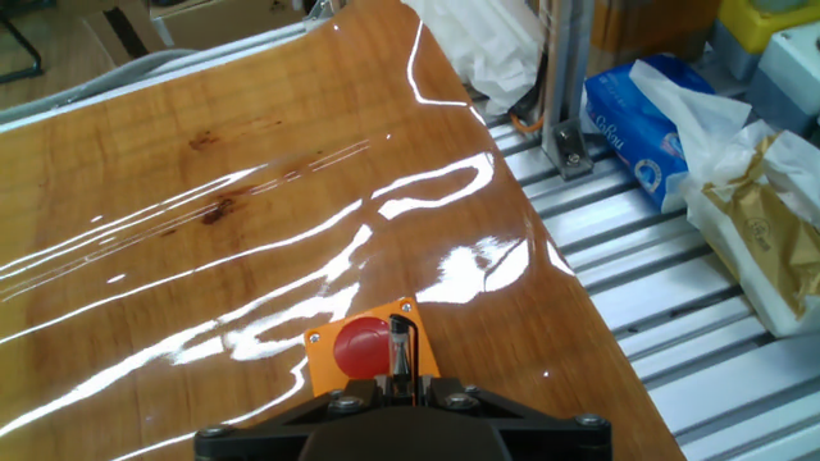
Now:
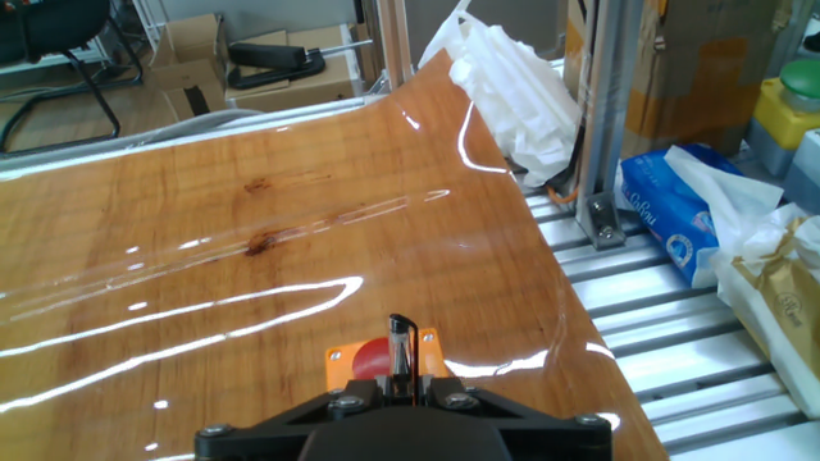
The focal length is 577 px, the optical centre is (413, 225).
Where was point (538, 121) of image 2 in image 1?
[496, 41]
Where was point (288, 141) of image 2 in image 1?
[229, 84]
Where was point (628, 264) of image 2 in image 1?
[597, 193]
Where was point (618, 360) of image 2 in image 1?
[594, 300]
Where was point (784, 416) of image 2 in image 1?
[754, 338]
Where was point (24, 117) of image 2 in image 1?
out of view
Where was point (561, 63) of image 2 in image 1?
out of view
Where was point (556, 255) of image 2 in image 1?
[525, 190]
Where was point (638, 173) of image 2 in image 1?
[603, 93]
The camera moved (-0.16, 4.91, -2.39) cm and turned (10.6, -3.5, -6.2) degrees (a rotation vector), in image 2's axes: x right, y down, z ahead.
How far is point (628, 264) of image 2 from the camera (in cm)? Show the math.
Same point in image 1: (597, 193)
Lens distortion: small
Without the rotation = (597, 193) rotated by (-10.6, 3.5, 6.2) degrees = (635, 323)
Shift in y = 323 - 264 = 59 px
Pixels from centre = 323 - 225 = 98 px
Depth = (focal length × move down - pixels from centre × move ahead) / shift = (577 × 4.91 - 98 × (-2.39)) / 59 = (2833.07 - (-234.22)) / 59 = 3067.29 / 59 = 52.0 cm
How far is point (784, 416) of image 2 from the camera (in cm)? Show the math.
Same point in image 1: (754, 338)
Lens distortion: small
Without the rotation = (754, 338) rotated by (-10.6, 3.5, 6.2) degrees = (805, 505)
Shift in y = 505 - 416 = 89 px
Pixels from centre = 505 - 225 = 280 px
Depth = (focal length × move down - pixels from centre × move ahead) / shift = (577 × 4.91 - 280 × (-2.39)) / 89 = (2833.07 - (-669.2)) / 89 = 3502.27 / 89 = 39.4 cm
